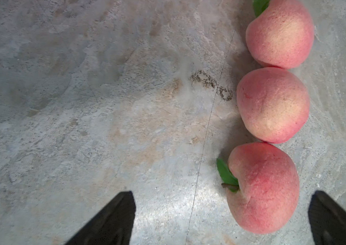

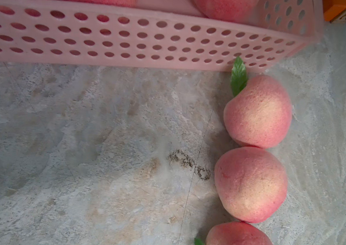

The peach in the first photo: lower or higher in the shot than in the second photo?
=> higher
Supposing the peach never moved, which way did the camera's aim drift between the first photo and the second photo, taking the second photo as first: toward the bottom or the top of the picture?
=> the bottom
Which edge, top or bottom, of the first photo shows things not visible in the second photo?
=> bottom
